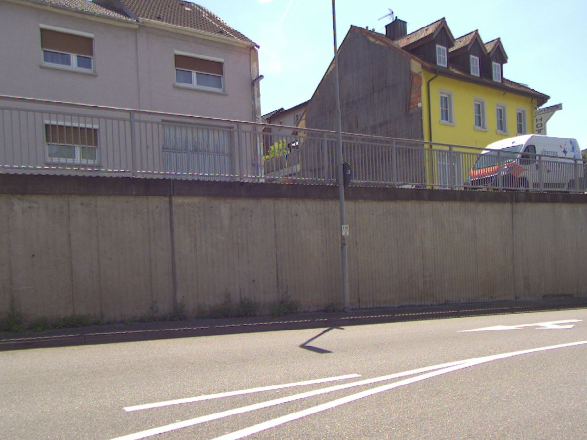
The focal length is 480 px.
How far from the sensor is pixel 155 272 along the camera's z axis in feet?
30.5

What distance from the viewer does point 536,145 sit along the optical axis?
1957 centimetres

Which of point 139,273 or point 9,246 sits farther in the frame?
point 139,273

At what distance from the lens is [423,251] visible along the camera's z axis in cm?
1417

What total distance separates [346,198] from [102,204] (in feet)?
20.2

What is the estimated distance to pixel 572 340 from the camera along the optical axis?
9.15 metres

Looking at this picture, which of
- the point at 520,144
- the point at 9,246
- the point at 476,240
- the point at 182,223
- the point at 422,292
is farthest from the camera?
the point at 520,144

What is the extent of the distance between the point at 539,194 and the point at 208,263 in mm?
12917

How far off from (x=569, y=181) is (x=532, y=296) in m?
5.11

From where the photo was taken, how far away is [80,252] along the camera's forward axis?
847cm

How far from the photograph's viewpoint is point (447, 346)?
26.3 ft

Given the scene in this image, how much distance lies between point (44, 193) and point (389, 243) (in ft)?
28.7

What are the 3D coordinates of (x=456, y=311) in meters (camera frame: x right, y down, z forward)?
(4.24, 2.32, 13.10)

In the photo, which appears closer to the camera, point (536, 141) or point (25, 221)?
point (25, 221)

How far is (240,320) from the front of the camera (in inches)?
365

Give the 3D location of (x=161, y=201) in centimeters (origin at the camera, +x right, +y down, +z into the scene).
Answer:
(-265, -35, 948)

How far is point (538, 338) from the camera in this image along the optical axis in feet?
30.5

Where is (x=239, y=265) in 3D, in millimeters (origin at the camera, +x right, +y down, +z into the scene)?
(-1199, 960, 10488)

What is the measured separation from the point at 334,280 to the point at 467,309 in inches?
157

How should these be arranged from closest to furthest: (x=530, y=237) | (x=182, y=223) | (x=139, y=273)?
(x=139, y=273)
(x=182, y=223)
(x=530, y=237)

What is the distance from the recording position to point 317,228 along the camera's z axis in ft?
38.8

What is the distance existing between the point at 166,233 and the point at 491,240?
11.0 metres
